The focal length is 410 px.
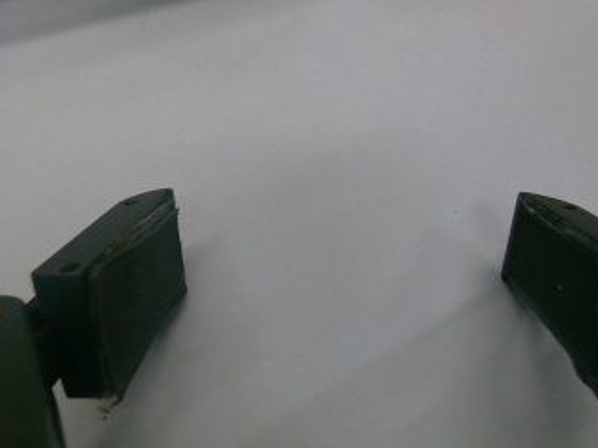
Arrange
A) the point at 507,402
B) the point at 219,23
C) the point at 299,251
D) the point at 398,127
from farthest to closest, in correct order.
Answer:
the point at 219,23, the point at 398,127, the point at 299,251, the point at 507,402

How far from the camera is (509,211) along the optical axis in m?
0.113

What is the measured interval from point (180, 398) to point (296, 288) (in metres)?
0.036

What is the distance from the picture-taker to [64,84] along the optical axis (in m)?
0.146

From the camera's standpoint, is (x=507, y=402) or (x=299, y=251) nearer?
(x=507, y=402)

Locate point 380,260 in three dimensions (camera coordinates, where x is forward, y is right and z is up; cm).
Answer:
(10.6, 2.1, -1.0)

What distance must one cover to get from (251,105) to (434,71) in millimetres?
69

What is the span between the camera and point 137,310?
0.074m

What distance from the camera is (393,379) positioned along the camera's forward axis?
0.293 ft

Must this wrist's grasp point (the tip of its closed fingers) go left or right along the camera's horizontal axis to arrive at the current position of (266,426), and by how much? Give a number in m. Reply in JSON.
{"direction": "left", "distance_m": 0.022}

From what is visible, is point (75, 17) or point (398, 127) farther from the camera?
point (75, 17)

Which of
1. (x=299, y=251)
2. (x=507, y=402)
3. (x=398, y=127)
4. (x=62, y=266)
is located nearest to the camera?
(x=62, y=266)

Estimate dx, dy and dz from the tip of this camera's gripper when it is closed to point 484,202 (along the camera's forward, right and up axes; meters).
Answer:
(0.005, 0.039, 0.008)

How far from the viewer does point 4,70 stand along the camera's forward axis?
151mm

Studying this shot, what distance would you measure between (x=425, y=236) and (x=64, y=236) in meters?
0.097

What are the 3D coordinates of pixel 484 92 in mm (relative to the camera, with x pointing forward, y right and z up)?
(142, 67, 47)

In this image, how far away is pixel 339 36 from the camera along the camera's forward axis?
0.529 ft

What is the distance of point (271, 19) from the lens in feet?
0.550

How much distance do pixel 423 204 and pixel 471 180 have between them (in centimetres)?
1.9

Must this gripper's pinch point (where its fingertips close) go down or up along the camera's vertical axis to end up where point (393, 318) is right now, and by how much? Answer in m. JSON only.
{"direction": "down", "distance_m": 0.021}

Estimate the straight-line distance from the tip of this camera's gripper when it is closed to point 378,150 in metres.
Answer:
0.032

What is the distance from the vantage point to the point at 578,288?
65 millimetres

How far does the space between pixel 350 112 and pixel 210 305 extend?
7.9 cm

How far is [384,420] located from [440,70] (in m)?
0.124

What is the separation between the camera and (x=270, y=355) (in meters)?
0.093

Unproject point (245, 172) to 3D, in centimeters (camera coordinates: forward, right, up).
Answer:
(12.3, -1.6, 1.5)

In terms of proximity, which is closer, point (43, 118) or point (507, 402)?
point (507, 402)
